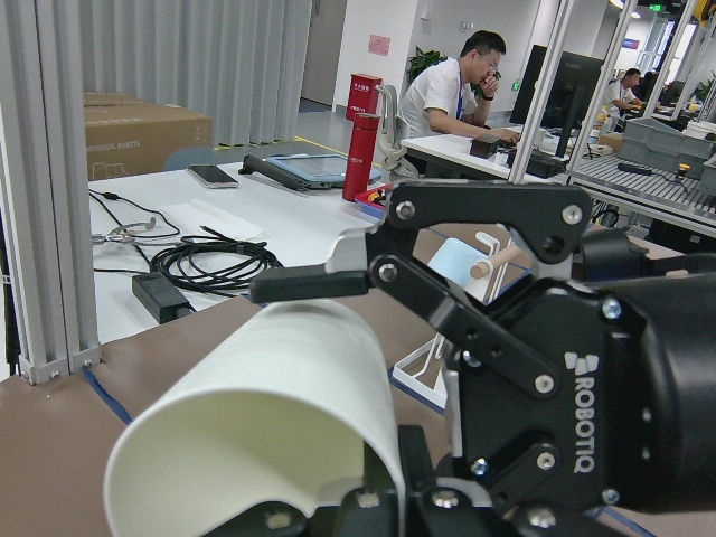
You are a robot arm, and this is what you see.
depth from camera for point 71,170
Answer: From the look of it, point 71,170 is 0.426 meters from the camera.
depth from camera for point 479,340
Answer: From the look of it, point 479,340 is 0.152 meters from the camera.
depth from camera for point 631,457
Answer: From the look of it, point 631,457 is 0.152 meters from the camera.
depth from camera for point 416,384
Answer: From the look of it, point 416,384 is 0.579 meters from the camera.
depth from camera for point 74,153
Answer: From the look of it, point 74,153 is 0.421 meters from the camera.
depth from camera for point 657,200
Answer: From the look of it, point 657,200 is 1.614 meters from the camera.
